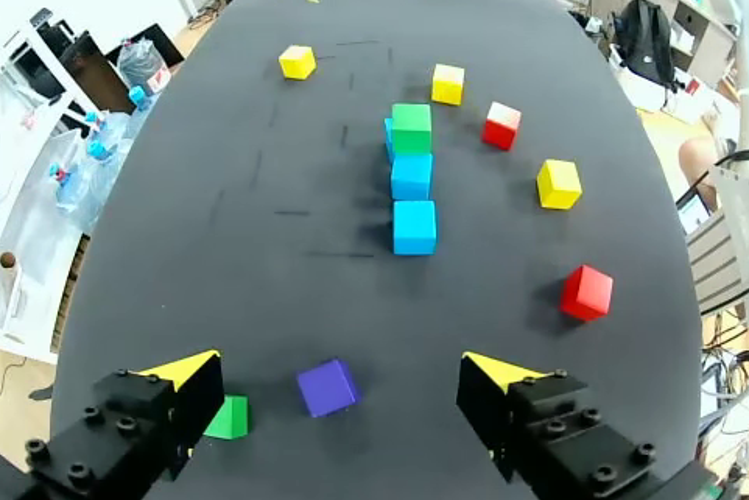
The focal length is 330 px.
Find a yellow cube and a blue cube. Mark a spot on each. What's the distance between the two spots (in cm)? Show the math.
Yellow cube: pixel (561, 190), depth ≈ 21.9 cm
Blue cube: pixel (414, 231), depth ≈ 22.4 cm
Offset in the image plane ≈ 13.1 cm
Depth offset = 22.4 - 21.9 = 0.5 cm
Distance = √(offset in the image plane² + depth offset²) = √(13.1² + 0.5²) = 13.1 cm
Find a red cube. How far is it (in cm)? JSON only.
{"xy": [589, 285], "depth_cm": 18.3}
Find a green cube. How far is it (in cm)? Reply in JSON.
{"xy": [411, 117], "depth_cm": 23.2}
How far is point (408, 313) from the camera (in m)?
0.23
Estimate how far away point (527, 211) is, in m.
0.25
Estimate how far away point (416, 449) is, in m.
0.19
